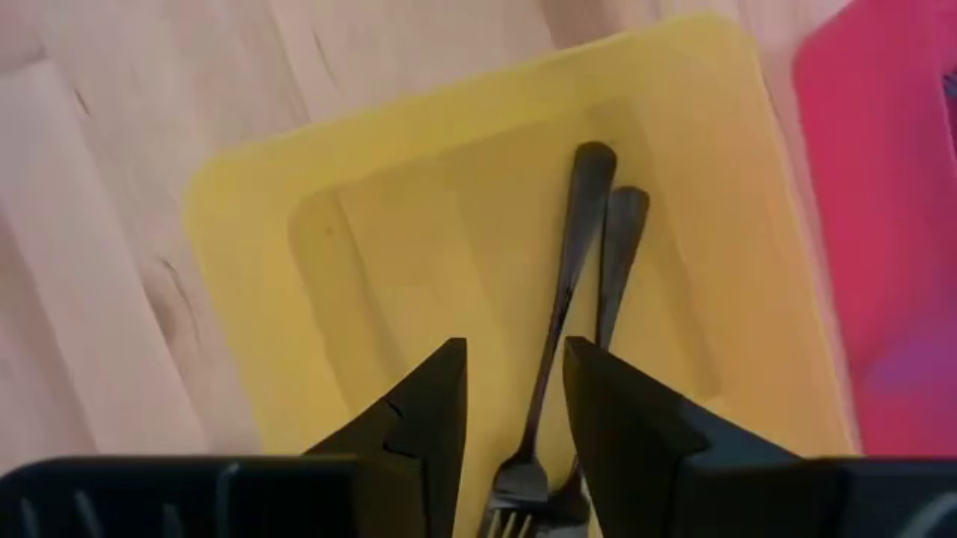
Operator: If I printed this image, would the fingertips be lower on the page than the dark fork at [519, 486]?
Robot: No.
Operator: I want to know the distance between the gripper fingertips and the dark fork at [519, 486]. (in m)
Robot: Distance is 0.135 m.
